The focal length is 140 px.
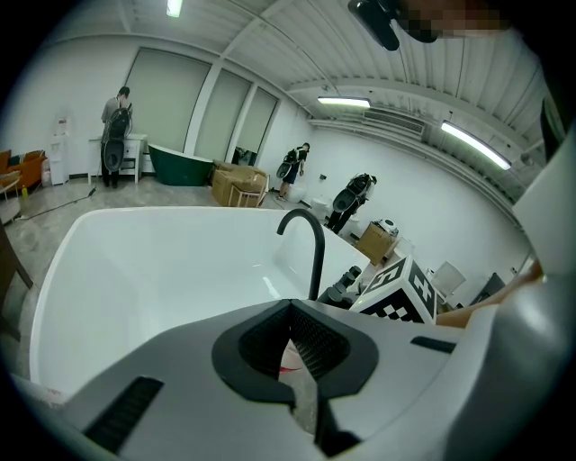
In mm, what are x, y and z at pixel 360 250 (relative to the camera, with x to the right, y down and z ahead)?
(1466, 381, 2613)

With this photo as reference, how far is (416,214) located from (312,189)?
289.2cm

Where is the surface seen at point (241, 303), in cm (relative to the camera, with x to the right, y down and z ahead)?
(-30.1, 45.5, 78.2)

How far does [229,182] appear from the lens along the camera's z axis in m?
1.895

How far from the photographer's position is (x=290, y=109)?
3.036 m

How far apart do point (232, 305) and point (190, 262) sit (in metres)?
0.364

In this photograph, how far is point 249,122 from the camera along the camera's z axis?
279.2cm

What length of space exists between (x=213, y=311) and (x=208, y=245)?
391 mm

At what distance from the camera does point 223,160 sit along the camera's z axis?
2985 mm

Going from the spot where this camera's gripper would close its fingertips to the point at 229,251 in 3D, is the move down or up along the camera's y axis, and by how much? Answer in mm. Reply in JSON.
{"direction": "down", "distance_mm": 74}

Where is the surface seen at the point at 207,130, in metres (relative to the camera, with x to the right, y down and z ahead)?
(-1.790, -2.244, 2.311)

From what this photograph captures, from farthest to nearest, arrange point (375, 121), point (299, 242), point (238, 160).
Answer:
point (238, 160)
point (375, 121)
point (299, 242)

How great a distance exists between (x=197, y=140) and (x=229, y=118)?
2.912 feet

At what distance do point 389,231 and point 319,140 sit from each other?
133.11 inches

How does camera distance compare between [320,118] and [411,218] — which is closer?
[411,218]

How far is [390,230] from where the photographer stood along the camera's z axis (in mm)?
2194

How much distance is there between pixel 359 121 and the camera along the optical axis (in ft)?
8.336

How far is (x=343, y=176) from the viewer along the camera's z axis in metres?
3.444

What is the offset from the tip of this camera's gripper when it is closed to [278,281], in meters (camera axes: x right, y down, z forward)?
(-0.093, 0.339, 0.942)

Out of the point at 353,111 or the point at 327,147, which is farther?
the point at 327,147

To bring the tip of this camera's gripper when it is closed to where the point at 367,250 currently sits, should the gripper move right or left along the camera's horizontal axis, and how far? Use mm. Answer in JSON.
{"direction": "right", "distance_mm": 1560}

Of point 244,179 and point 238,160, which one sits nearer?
point 244,179

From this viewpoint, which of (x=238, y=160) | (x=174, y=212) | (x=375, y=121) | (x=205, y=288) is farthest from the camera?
(x=238, y=160)

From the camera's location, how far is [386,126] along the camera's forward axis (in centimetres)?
205.6

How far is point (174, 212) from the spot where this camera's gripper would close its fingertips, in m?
0.721

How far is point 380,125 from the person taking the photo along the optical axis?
7.035 feet

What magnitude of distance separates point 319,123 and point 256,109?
5.912 feet
